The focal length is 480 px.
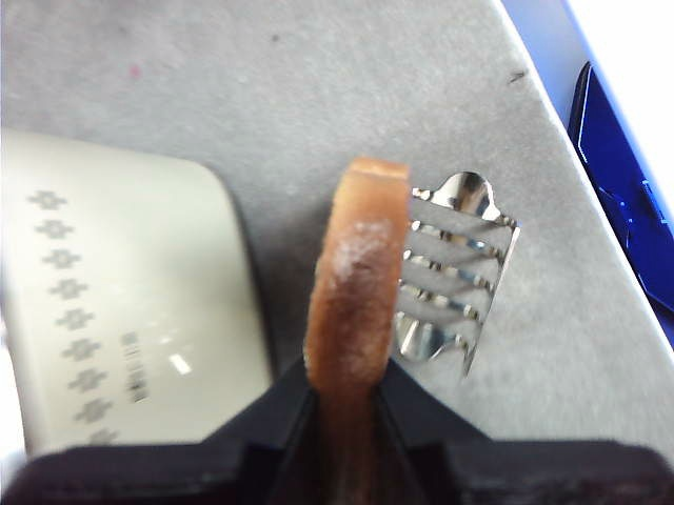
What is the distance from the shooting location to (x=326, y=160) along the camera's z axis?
1.042ft

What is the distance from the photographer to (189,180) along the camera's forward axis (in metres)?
0.300

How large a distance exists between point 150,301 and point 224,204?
0.097 m

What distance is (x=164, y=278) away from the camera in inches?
10.08

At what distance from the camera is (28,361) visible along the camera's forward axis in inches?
7.35

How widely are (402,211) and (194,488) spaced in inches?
2.34

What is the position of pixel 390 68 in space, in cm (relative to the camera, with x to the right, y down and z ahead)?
(2.8, -11.4, 29.6)

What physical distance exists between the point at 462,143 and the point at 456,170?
0.052 ft

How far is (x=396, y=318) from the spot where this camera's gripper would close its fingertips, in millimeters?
182

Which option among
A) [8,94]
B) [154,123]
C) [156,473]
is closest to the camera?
[156,473]

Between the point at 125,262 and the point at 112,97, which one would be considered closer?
the point at 125,262

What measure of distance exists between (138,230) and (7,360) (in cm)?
8.7

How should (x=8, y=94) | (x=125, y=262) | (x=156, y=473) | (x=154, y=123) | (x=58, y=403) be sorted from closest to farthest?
(x=156, y=473), (x=58, y=403), (x=125, y=262), (x=154, y=123), (x=8, y=94)

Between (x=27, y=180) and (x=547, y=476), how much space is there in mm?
224

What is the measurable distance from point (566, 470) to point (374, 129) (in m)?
0.267

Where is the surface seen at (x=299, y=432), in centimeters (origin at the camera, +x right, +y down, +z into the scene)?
(-0.8, 3.3, 8.7)

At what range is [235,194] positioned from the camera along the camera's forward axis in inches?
13.83

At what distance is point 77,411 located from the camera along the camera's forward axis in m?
0.199

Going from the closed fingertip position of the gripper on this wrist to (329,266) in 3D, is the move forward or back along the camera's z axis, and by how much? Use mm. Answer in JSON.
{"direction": "back", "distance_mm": 29}

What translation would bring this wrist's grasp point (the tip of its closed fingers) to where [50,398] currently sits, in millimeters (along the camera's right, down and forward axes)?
(-118, 28, 67)

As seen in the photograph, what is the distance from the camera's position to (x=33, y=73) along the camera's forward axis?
1.465 feet

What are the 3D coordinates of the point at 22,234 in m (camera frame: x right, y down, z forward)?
(-0.131, -0.008, 0.196)

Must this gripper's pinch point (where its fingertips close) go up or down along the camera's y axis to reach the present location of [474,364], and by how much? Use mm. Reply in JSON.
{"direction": "down", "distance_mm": 36}

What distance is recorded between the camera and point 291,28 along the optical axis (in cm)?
32.5

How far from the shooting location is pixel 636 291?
24.6 cm

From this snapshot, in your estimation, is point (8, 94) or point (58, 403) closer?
point (58, 403)

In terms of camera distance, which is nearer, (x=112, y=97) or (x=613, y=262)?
(x=613, y=262)
